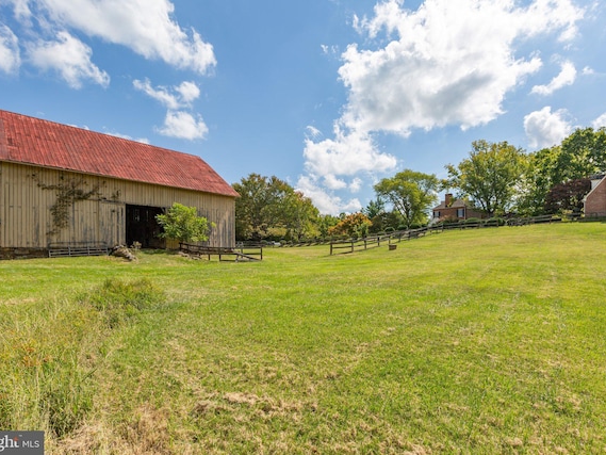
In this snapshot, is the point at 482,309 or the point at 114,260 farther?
the point at 114,260

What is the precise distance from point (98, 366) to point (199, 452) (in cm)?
224

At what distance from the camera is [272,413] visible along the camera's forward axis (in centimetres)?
296

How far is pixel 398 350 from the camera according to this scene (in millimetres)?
4193

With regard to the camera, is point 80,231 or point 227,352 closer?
point 227,352

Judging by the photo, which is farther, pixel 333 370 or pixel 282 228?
pixel 282 228

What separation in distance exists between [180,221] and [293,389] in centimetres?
1764

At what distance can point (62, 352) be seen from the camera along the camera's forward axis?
3.90 metres

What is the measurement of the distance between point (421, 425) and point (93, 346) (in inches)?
179

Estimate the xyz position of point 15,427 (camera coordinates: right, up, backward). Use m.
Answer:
(-2.51, -1.75, -2.60)

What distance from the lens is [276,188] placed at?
151ft

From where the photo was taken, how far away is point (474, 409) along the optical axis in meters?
2.91

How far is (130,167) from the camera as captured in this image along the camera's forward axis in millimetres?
19440

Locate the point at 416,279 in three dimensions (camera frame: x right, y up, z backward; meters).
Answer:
(3.59, -1.64, -8.94)

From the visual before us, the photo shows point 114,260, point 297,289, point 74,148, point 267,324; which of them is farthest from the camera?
point 74,148

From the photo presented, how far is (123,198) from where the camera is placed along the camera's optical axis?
60.9 ft

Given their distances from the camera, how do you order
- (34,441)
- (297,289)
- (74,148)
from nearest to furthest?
(34,441) → (297,289) → (74,148)

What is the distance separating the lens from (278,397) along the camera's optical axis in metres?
3.22

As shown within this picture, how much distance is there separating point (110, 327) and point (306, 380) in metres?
3.90

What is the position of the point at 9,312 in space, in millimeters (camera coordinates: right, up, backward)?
(-5130, -1493, -5192)

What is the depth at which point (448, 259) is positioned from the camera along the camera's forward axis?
1420 cm

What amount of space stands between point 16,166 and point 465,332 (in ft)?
67.9

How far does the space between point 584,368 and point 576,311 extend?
8.98 feet
